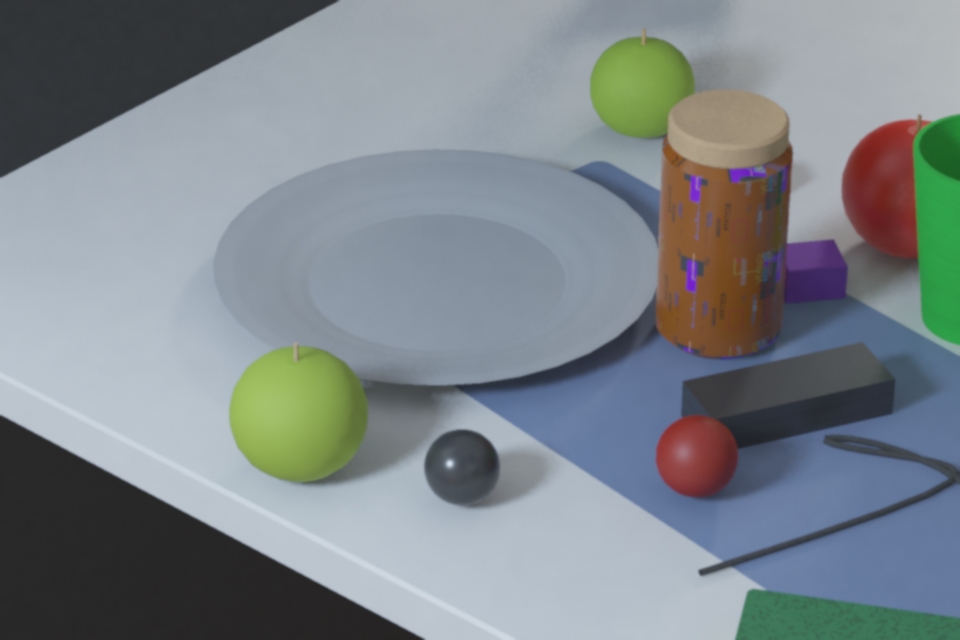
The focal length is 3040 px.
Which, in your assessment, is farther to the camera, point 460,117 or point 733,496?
point 460,117

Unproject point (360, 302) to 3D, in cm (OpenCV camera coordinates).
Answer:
(-6.8, -1.0, 173.3)

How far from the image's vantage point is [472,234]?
5.892 ft

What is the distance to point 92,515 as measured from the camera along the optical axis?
204.7cm

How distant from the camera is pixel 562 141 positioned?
1.90m

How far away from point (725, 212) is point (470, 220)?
0.736ft

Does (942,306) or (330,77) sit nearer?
(942,306)

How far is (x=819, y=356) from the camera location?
5.419ft

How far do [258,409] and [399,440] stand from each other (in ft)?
0.33

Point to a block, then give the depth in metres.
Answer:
[793,394], 1.621 metres

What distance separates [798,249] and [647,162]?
163 mm

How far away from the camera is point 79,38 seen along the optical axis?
187.1cm

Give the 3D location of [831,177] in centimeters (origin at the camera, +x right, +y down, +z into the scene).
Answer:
(21.5, -8.7, 186.1)

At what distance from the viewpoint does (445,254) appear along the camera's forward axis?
5.829 feet

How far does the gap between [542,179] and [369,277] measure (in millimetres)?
138

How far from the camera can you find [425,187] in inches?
72.01

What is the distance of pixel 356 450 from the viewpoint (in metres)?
1.58

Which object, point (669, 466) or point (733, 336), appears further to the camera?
point (733, 336)
